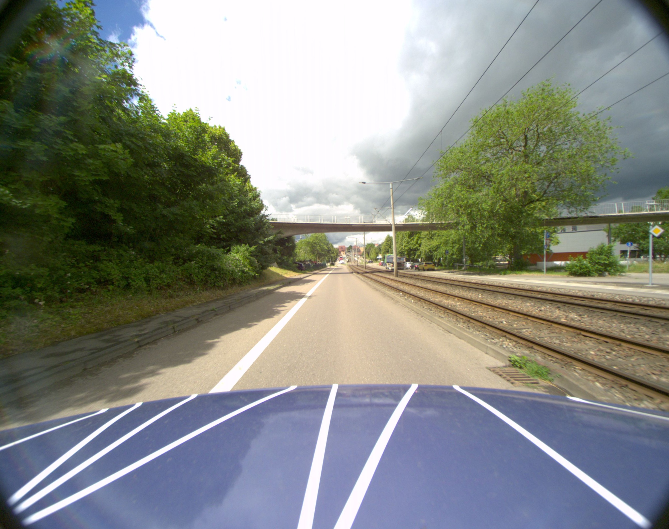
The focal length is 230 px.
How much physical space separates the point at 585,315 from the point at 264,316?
9.59 m

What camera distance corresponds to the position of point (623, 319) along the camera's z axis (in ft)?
19.0

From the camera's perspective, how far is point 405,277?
24.7 metres

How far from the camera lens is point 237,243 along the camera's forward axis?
17258 mm

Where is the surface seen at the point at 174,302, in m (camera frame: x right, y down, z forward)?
(-6.11, 1.32, 8.88)

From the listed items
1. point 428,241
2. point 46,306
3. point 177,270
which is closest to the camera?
point 46,306

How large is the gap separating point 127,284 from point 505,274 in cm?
2925

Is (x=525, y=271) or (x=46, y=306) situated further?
(x=525, y=271)

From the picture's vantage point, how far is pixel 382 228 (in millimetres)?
35278

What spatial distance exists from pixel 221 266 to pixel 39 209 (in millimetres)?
6692

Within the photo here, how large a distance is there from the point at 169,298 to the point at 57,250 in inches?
128

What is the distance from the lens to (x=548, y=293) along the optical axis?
10.3 metres

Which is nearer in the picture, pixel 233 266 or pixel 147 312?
pixel 147 312

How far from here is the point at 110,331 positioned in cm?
579

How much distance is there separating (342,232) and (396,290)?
2487cm

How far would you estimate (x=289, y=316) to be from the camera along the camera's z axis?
309 inches

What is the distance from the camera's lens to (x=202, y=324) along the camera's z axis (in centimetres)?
692

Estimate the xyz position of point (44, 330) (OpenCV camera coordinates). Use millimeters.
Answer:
(-6160, 1329, 4969)

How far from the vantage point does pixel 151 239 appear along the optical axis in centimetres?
920

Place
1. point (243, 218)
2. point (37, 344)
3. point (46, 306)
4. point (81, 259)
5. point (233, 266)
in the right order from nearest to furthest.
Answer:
point (37, 344) < point (46, 306) < point (81, 259) < point (233, 266) < point (243, 218)

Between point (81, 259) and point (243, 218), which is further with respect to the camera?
point (243, 218)

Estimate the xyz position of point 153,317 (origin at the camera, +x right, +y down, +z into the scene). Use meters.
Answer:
(-5.59, 1.54, 7.21)

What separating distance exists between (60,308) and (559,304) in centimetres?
1501
